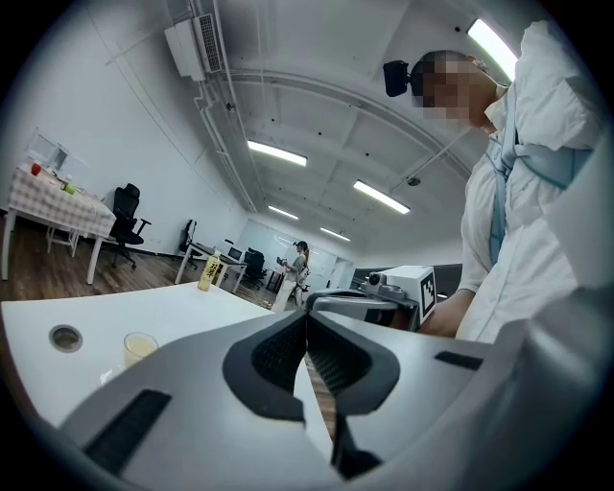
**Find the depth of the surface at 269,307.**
roughly 315 cm

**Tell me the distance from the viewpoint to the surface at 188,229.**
roughly 295 cm

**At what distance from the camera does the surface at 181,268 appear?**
roughly 187 cm

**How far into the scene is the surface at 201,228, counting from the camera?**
roughly 363 cm

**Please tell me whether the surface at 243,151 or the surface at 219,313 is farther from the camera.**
the surface at 243,151

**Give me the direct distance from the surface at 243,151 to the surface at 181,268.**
roughly 331 cm

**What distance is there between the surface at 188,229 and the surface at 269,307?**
roughly 271 cm

